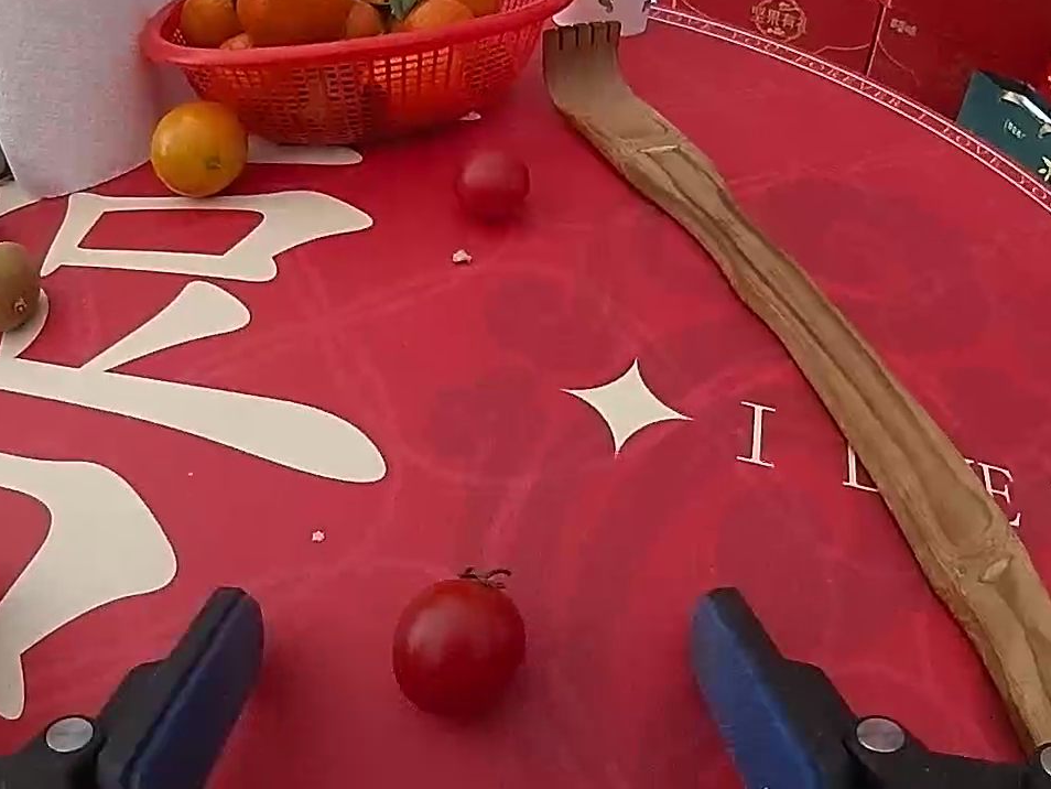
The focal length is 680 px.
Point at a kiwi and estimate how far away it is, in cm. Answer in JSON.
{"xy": [2, 280], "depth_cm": 16.3}
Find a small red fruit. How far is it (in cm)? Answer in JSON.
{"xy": [461, 634], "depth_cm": 10.5}
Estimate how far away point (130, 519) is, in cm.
13.8
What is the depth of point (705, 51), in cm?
30.1
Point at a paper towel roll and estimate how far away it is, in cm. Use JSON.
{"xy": [51, 22], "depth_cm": 17.6}
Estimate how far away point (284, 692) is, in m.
0.115
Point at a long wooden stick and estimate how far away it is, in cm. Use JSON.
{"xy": [956, 529], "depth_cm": 12.2}
